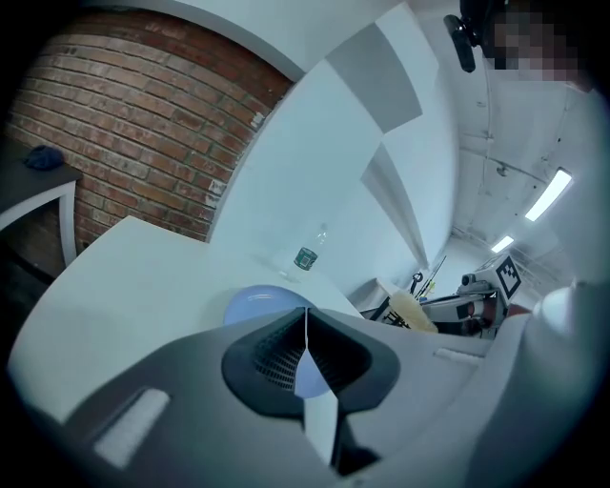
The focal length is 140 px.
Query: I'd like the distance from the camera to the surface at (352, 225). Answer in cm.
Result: Approx. 99.3cm.
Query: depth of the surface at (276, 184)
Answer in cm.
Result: Approx. 42.7cm.
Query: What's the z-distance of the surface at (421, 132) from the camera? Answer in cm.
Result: Approx. 69.0cm.
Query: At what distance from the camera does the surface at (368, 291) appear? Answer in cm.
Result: Approx. 179.2cm.
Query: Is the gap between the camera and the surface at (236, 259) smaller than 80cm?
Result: Yes.
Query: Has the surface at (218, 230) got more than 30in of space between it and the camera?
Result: No.
